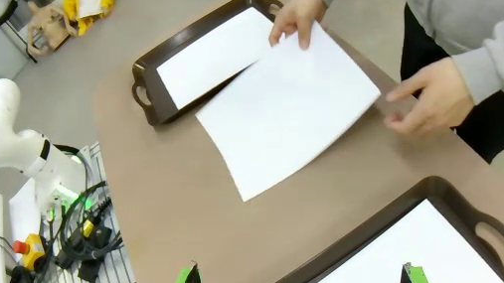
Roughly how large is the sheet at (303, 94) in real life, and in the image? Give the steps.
True span: about 29.4 cm
Edges: (224, 159), (349, 57)
Span in the image = sqrt((349 - 224)^2 + (159 - 57)^2) = 161 px
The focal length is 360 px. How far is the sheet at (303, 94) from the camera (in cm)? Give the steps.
Depth = focal length * true span / span in the image = 360 * 29.4 / 161 = 65.7 cm
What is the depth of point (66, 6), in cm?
303.8
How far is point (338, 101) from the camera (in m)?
0.63
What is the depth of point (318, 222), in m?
0.55
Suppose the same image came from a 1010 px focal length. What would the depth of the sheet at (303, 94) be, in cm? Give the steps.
Depth = focal length * true span / span in the image = 1010 * 29.4 / 161 = 184.4 cm
